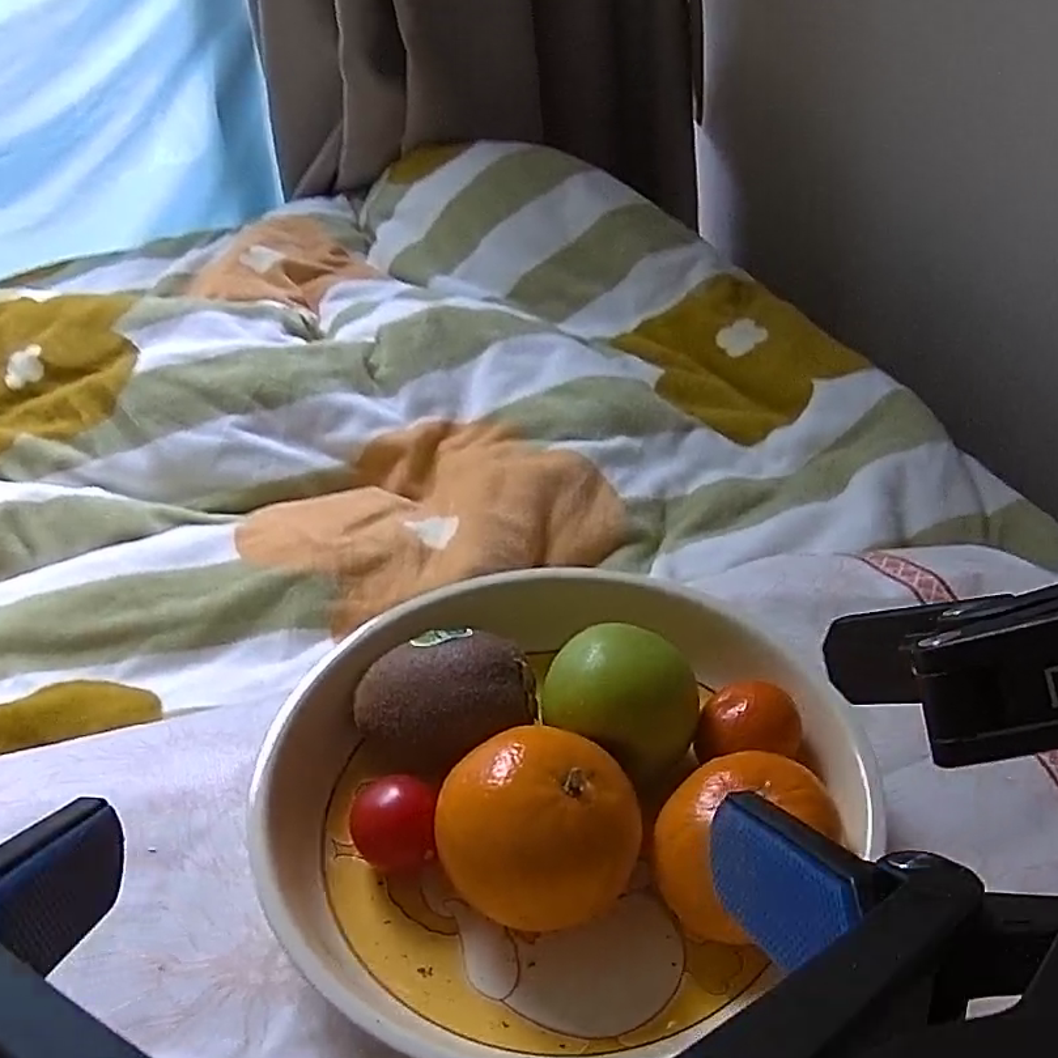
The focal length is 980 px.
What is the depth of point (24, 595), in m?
0.698
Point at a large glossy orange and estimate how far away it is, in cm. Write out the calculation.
Pixel: (535, 814)
Edges: (470, 753), (609, 907)
Size in pixels = √((609 − 470)² + (907 − 753)²) = 207 px
Actual size ≈ 6.0 cm
Depth = focal length × actual size / size in pixels = 980 × 6.0 / 207 = 28.4 cm
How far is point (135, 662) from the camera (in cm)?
64.7
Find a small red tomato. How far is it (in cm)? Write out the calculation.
Pixel: (398, 808)
Edges: (392, 774), (392, 871)
Size in pixels = 871 − 774 = 97 px
Actual size ≈ 3.1 cm
Depth = focal length × actual size / size in pixels = 980 × 3.1 / 97 = 31.3 cm
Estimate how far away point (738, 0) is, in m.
1.081
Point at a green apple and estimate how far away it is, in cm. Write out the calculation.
Pixel: (615, 684)
Edges: (558, 652), (692, 734)
Size in pixels = √((692 − 558)² + (734 − 652)²) = 157 px
Actual size ≈ 5.1 cm
Depth = focal length × actual size / size in pixels = 980 × 5.1 / 157 = 31.8 cm
